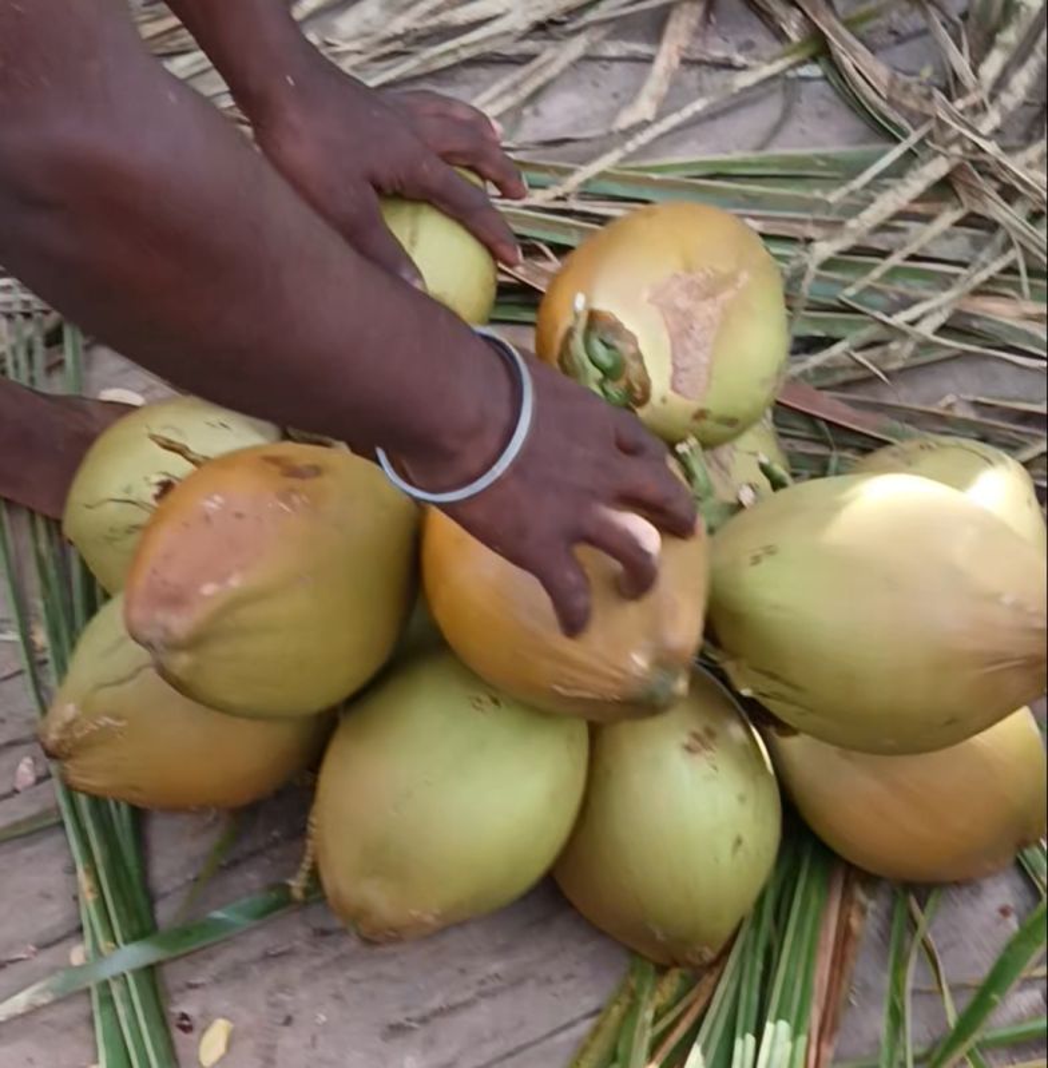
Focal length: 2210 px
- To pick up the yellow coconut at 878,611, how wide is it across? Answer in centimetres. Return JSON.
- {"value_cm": 16.9}
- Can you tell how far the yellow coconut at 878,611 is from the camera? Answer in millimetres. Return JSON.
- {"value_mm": 1323}
